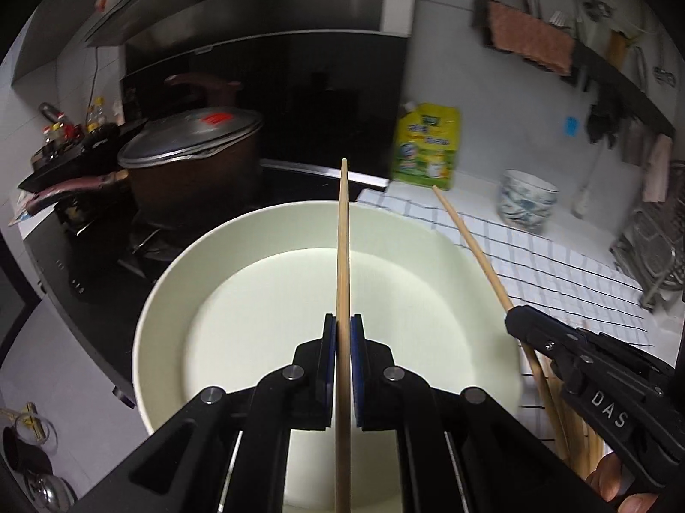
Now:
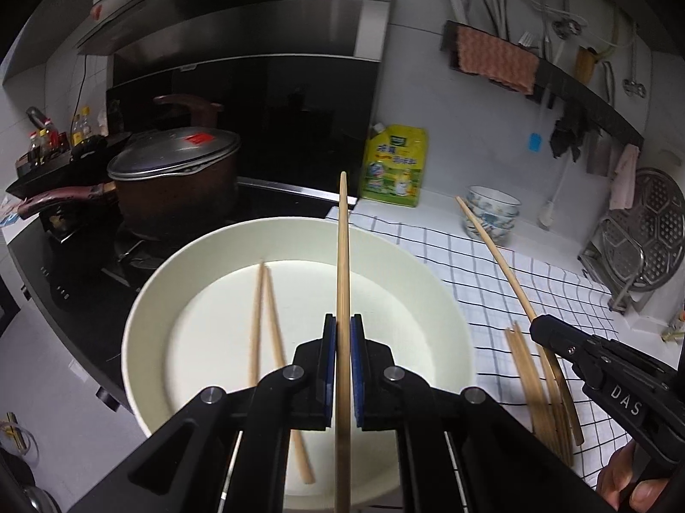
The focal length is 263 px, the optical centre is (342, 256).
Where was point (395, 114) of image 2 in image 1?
[426, 92]
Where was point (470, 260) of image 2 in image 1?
[507, 248]
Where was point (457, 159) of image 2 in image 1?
[491, 140]
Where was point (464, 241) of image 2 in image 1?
[500, 228]
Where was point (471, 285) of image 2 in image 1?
[509, 276]
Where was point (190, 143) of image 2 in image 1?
[207, 124]
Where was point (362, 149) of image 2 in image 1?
[392, 129]
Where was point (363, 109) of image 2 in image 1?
[393, 87]
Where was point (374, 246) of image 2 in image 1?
[407, 232]
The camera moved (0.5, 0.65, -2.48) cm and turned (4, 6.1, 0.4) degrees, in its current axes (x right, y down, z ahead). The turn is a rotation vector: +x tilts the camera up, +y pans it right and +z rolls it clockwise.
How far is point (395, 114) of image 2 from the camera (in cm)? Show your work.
In image 1: (426, 92)
Lens distortion: too large to triangulate
Depth ≈ 49.5 cm
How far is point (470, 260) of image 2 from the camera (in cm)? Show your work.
In image 1: (507, 248)
Lens distortion: too large to triangulate
Depth ≈ 42.2 cm
